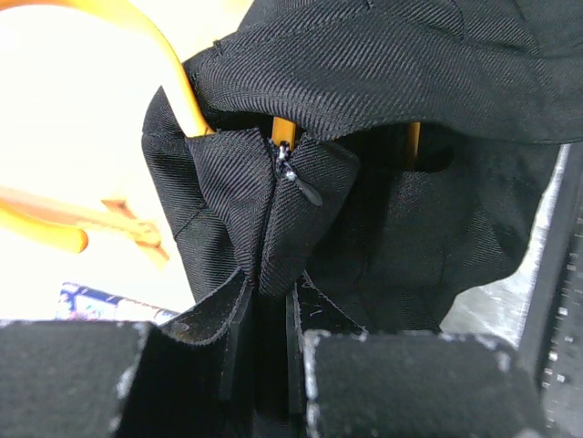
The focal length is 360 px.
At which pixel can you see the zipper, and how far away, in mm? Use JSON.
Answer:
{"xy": [290, 173], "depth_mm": 99}

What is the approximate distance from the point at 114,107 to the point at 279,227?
0.738m

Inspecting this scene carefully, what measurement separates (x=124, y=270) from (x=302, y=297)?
0.563 m

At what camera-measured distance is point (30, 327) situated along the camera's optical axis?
0.035 meters

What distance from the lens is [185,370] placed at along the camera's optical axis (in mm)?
48

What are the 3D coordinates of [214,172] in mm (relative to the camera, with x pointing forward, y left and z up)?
(104, 22, 14)

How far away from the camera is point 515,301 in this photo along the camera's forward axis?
319 mm

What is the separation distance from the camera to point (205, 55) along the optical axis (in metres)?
0.102

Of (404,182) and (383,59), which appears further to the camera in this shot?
(404,182)

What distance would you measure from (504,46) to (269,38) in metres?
0.088

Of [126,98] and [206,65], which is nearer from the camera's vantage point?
[206,65]

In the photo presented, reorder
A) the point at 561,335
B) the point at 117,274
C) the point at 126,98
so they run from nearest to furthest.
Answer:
the point at 561,335 → the point at 117,274 → the point at 126,98

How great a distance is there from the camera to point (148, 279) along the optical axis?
1.817 feet

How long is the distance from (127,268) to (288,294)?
1.802 ft

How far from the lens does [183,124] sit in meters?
0.104

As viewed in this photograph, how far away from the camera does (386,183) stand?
6.09 inches

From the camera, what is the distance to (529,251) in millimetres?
322

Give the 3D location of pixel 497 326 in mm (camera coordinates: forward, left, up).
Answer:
(321, -189, -95)
